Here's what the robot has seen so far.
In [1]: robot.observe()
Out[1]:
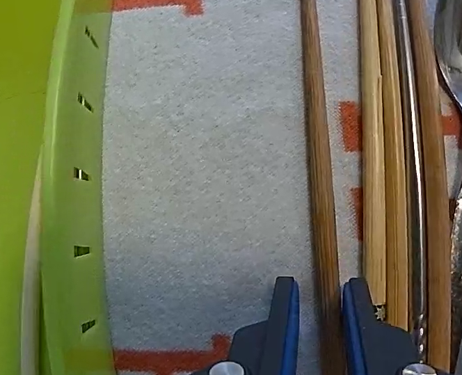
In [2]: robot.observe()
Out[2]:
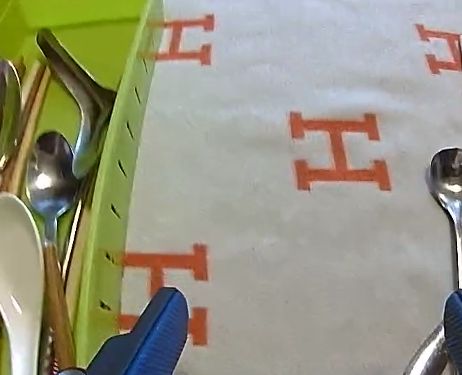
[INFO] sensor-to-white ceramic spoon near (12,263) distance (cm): 17.5
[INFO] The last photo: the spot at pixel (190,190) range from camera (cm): 20.3
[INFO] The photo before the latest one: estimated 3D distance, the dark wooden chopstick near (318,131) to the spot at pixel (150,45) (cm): 6.3
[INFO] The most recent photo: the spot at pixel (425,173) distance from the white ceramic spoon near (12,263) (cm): 20.2
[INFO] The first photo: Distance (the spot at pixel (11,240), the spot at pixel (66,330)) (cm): 5.7
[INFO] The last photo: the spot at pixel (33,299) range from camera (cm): 16.8
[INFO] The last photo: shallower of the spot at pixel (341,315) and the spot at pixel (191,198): spot at pixel (341,315)
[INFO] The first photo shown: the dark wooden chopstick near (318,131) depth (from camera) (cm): 12.9
